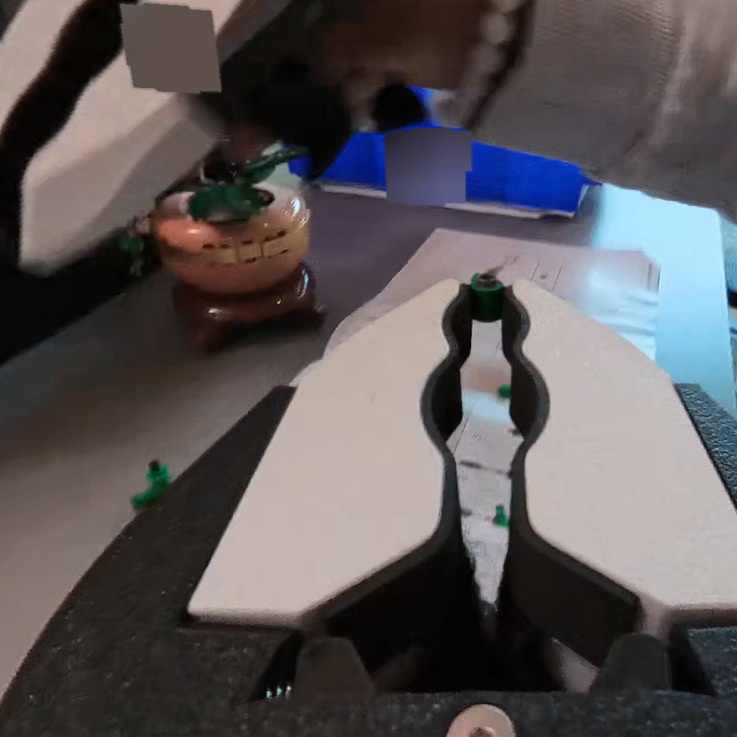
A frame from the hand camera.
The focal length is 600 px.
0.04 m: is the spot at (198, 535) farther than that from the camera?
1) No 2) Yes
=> 2) Yes
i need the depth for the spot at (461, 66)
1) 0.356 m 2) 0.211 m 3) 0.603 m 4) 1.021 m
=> 2) 0.211 m
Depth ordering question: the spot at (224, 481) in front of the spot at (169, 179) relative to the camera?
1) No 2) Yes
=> 2) Yes
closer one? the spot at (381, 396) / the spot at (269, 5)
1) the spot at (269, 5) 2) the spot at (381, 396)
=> 2) the spot at (381, 396)
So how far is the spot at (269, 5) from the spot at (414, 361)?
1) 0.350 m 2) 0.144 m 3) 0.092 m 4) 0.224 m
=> 3) 0.092 m
